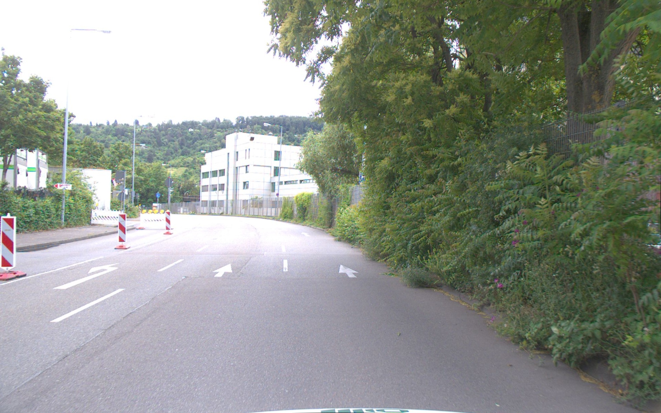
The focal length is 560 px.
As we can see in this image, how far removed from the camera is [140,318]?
7949 millimetres

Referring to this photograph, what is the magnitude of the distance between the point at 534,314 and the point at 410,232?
17.6 ft

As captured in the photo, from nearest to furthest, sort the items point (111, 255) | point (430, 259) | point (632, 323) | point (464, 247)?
point (632, 323), point (464, 247), point (430, 259), point (111, 255)

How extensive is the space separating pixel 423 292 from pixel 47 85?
973 inches

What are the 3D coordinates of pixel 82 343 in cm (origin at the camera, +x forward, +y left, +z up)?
(640, 292, -154)

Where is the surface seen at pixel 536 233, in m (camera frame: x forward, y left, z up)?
(6.01, -2.17, -0.31)

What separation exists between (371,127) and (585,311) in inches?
485

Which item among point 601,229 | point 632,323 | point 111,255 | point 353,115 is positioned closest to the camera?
point 601,229

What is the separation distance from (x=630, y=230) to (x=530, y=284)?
2.09 m

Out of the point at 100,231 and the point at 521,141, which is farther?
the point at 100,231

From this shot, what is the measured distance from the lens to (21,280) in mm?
12001

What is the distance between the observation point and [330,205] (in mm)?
39253

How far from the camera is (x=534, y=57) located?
32.7 ft

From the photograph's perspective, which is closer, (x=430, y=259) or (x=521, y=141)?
(x=521, y=141)

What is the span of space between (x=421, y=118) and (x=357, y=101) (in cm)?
173

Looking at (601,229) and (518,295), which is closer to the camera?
(601,229)

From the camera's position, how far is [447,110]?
13368 millimetres

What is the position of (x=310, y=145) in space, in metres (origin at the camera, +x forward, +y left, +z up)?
(36.88, 1.72, 3.69)

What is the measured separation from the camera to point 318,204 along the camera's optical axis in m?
46.1

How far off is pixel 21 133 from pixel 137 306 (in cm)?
2113

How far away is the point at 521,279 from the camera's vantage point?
25.6 feet

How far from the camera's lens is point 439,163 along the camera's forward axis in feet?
36.3

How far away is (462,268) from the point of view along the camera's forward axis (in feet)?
30.8
